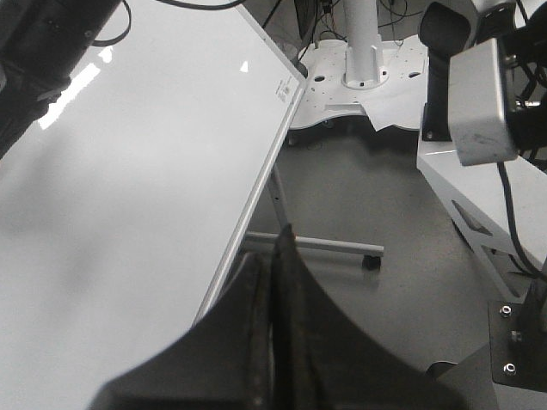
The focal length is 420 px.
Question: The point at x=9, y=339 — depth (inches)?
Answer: 15.2 in

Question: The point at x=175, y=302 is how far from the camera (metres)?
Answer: 0.502 m

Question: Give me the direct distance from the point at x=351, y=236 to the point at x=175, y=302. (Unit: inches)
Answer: 38.5 in

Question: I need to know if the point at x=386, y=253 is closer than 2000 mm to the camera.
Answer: yes

